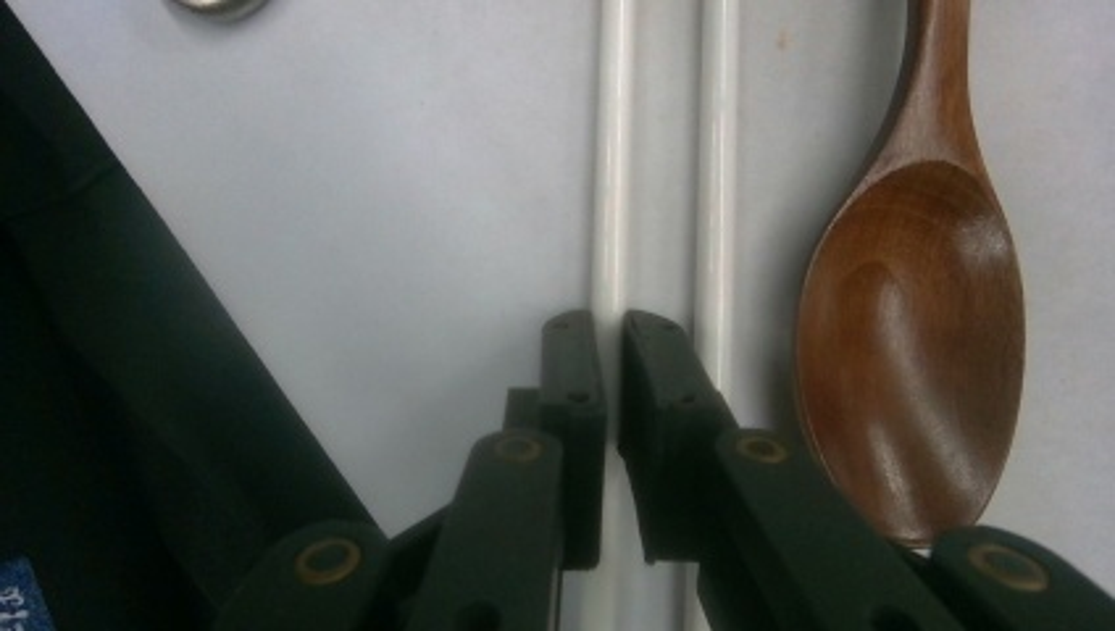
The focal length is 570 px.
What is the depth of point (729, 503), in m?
0.063
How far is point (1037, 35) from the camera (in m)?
0.105
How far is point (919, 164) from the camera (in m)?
0.095
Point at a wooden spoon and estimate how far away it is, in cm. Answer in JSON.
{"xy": [911, 327], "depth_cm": 10.5}
